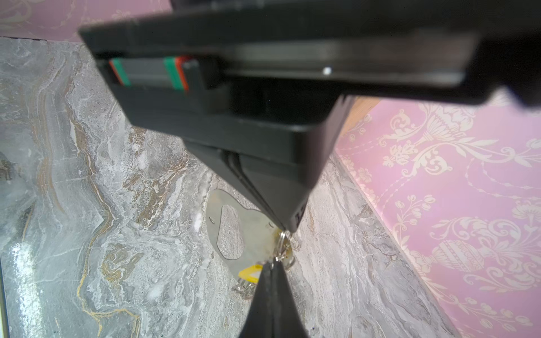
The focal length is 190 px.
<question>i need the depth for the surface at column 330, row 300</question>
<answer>The depth is 39.6 centimetres.</answer>
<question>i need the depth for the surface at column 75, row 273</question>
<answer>The depth is 25.9 centimetres.</answer>
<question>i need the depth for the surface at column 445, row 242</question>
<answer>The depth is 50.3 centimetres.</answer>
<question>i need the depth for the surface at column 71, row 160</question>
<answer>The depth is 31.7 centimetres.</answer>
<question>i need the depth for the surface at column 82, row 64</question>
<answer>The depth is 40.6 centimetres.</answer>
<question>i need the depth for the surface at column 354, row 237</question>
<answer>The depth is 50.9 centimetres.</answer>
